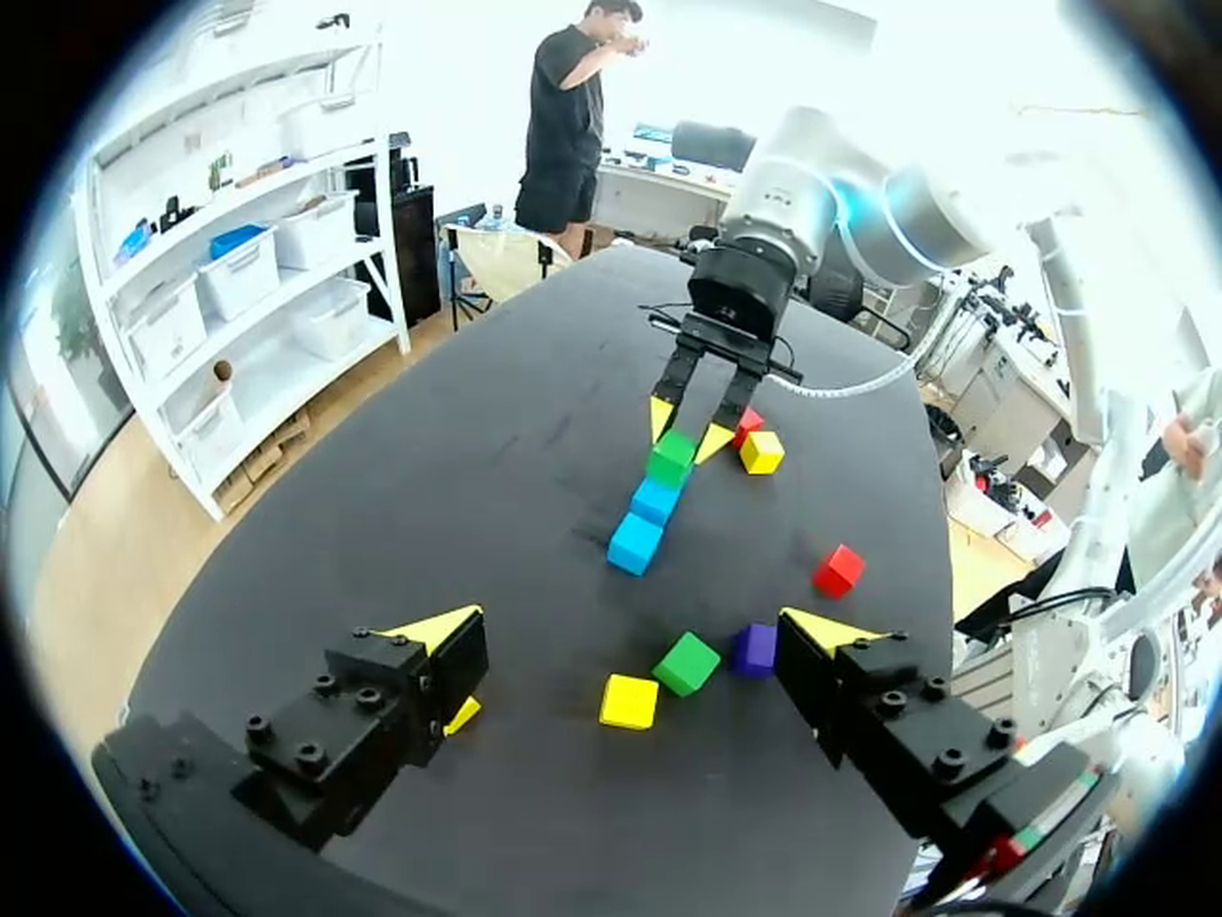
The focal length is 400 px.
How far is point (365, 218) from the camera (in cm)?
117.4
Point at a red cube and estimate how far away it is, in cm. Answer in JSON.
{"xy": [842, 568], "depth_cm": 29.6}
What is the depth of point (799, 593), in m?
0.310
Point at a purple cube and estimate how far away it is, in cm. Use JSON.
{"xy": [757, 640], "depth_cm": 24.7}
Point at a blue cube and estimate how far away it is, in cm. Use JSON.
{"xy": [634, 543], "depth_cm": 28.6}
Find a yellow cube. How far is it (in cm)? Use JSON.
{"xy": [631, 698], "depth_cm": 21.4}
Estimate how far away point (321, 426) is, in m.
1.251
